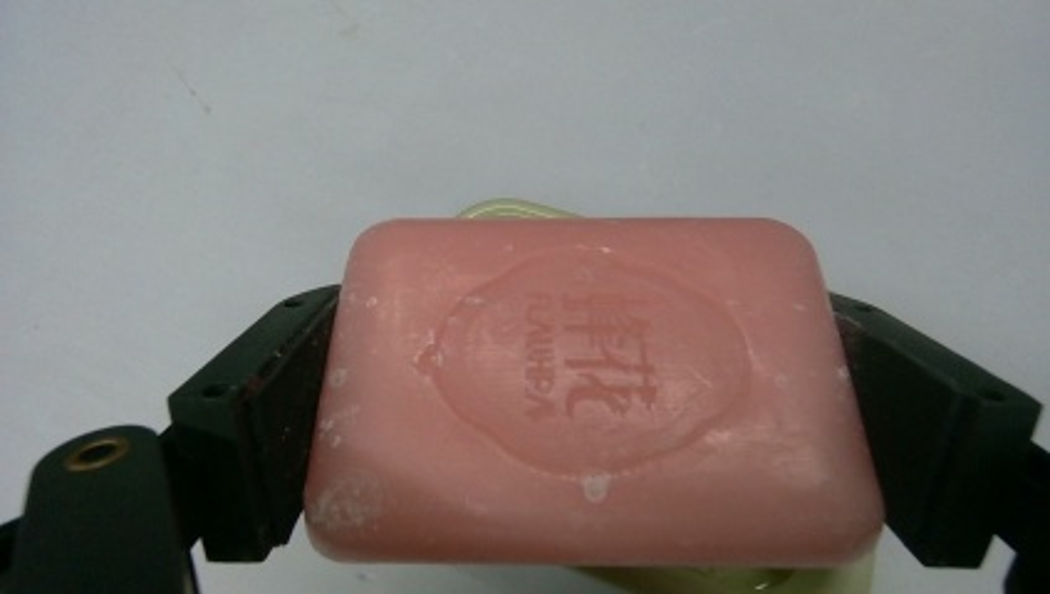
- the pink soap bar real width (cm): 4.9
- the pink soap bar actual length (cm): 7.4
- the pink soap bar camera depth (cm): 7.1
